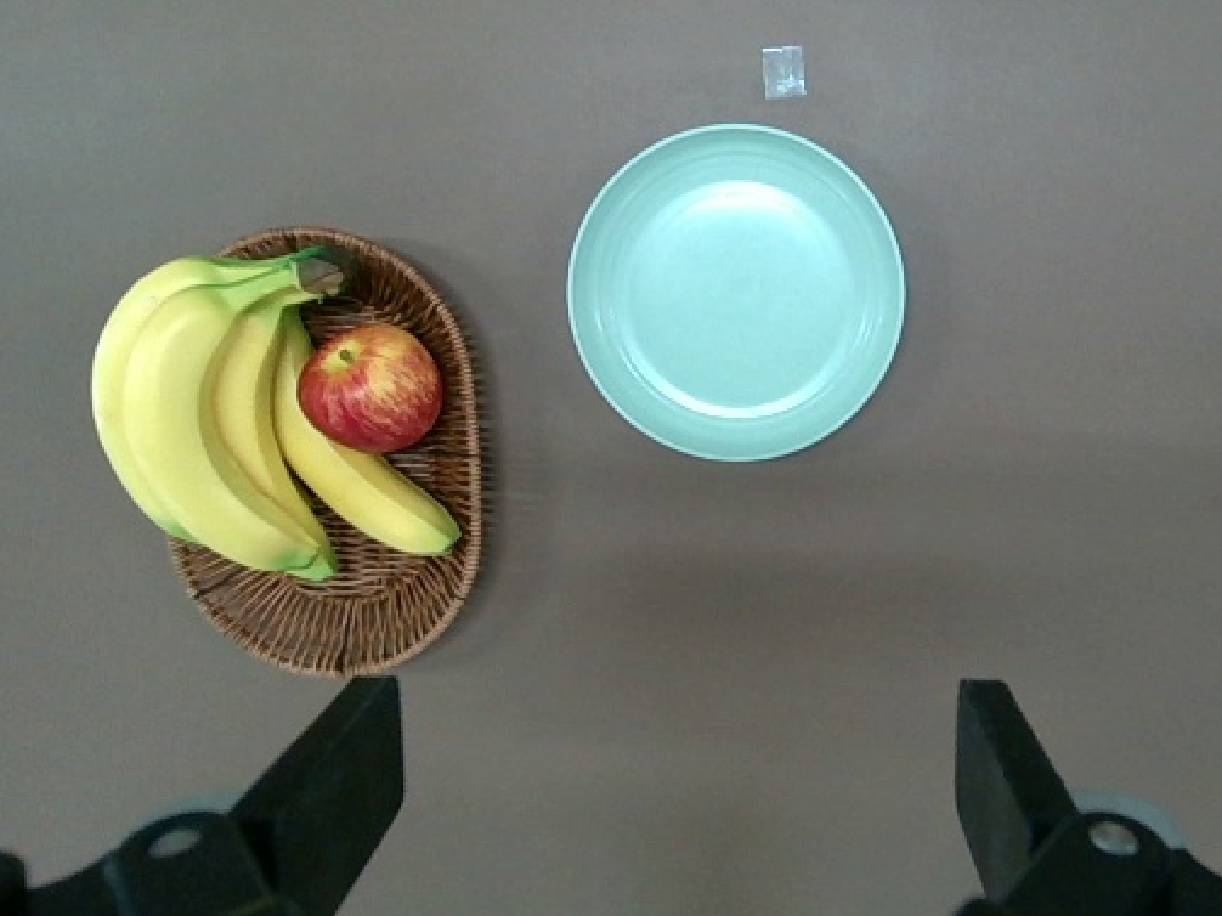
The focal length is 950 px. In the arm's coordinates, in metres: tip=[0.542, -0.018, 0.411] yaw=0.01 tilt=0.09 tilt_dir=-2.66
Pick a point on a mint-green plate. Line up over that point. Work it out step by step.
Mint-green plate: pixel (737, 283)
Spot straight below the gripper: (780, 358)
Error right in the picture ≈ -0.026 m
Error up in the picture ≈ 0.045 m
Picture right, in the arm's axes = (cos(yaw), sin(yaw)) = (cos(0.01), sin(0.01)) = (1.000, 0.010)
Picture up, in the arm's axes = (-sin(yaw), cos(yaw)) = (-0.010, 1.000)
Move = error right * picture right + error up * picture up = -0.026 * (1.000, 0.010) + 0.045 * (-0.010, 1.000) = (-0.026, 0.045) m
Target = tip + move = (0.542, -0.018) + (-0.026, 0.045) = (0.516, 0.027) m
Length of the move = sqrt((-0.026)^2 + 0.045^2) = 0.052 m
Lined up already (within 0.02 m)? 0.052 >= 0.02, so no
